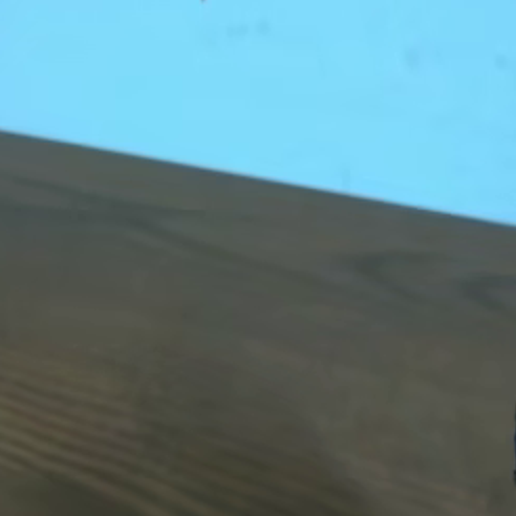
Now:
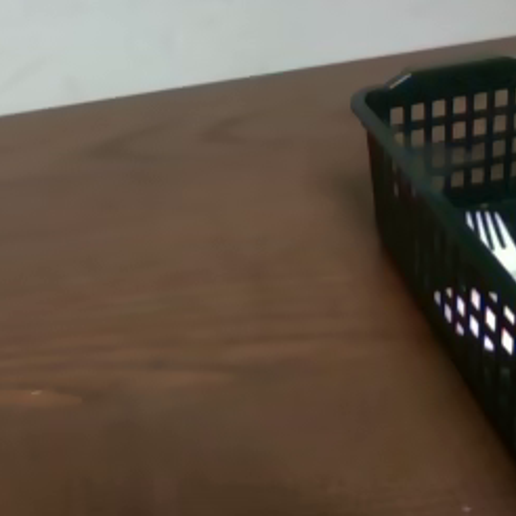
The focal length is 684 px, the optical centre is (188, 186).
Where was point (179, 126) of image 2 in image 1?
[443, 265]
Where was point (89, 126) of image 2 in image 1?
[351, 228]
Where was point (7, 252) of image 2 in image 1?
[252, 351]
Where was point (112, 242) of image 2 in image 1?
[354, 383]
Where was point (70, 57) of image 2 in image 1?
[354, 151]
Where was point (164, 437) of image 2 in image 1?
out of view
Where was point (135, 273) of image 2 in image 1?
[371, 433]
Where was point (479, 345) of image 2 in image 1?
out of view
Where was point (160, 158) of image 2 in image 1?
[418, 298]
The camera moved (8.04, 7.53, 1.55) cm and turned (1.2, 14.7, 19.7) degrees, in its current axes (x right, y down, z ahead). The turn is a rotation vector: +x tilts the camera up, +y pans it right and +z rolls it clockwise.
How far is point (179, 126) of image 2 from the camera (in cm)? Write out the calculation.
In image 1: (443, 265)
Lens distortion: small
With the camera's turn undone = (443, 265) rotated by (-1.2, -14.7, -19.7) degrees = (273, 218)
Disparity in x = 273 - 179 = 94 px
Pixels from centre = 273 - 188 = 85 px
Depth = (focal length * move right - pixels from centre * move ahead) / disparity = (684 * 8.04 - 85 * 1.55) / 94 = (5499.36 - 131.75) / 94 = 5367.61 / 94 = 57.1 cm
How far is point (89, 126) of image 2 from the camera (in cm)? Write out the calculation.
In image 1: (351, 228)
Lens distortion: small
With the camera's turn undone = (351, 228) rotated by (-1.2, -14.7, -19.7) degrees = (183, 214)
Disparity in x = 183 - 89 = 94 px
Pixels from centre = 183 - 188 = -5 px
Depth = (focal length * move right - pixels from centre * move ahead) / disparity = (684 * 8.04 - (-5) * 1.55) / 94 = (5499.36 - (-7.75)) / 94 = 5507.11 / 94 = 58.6 cm
